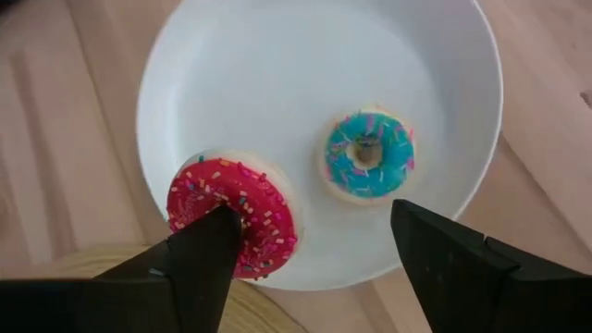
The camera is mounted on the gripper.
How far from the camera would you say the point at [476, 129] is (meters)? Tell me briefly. 0.140 metres from the camera.
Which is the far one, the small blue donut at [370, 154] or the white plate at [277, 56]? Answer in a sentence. The white plate is the more distant one.
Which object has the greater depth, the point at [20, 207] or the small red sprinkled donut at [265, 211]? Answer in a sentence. The point at [20, 207], it's more distant.
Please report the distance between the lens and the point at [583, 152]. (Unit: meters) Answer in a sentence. It's roughly 0.141 metres from the lens.
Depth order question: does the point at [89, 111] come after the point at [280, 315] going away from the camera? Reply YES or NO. YES.
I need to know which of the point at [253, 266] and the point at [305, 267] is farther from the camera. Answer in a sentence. The point at [305, 267] is further away.
